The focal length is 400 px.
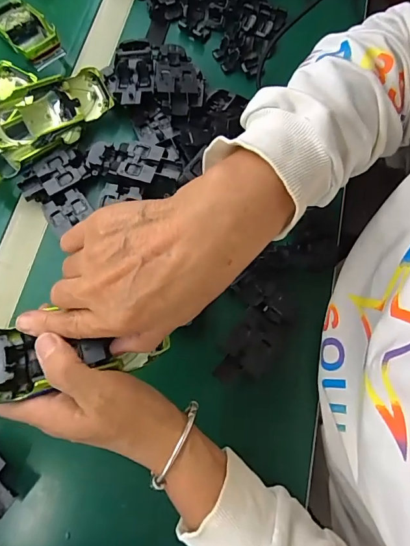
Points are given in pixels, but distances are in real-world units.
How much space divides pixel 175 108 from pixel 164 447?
0.312 metres

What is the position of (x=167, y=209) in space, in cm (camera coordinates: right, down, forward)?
(-2.2, -3.8, 22.7)

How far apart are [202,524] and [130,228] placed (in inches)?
7.71

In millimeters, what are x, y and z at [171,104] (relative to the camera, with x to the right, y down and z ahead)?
(-36, -180, 397)

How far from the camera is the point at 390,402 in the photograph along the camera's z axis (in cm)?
25.4

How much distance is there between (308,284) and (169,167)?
0.181m

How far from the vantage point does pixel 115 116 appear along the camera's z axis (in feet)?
1.405

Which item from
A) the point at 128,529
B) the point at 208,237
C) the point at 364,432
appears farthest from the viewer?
the point at 128,529

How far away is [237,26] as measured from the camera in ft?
1.474

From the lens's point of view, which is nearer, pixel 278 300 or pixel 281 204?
pixel 281 204

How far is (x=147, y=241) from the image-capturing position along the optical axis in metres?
0.224

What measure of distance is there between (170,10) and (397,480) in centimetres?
52.3

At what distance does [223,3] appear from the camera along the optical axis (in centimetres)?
45.9

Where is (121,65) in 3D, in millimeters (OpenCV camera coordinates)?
(-92, -230, 407)

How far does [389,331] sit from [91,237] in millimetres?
197

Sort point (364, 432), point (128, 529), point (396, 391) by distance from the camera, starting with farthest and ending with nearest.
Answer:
1. point (128, 529)
2. point (364, 432)
3. point (396, 391)

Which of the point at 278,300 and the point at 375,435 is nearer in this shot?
the point at 375,435

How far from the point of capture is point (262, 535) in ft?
0.927

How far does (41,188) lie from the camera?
1.301 feet

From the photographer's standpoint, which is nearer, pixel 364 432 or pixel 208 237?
pixel 208 237

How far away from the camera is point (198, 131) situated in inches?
15.29

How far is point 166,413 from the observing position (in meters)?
0.286

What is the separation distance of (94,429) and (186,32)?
45.0 cm
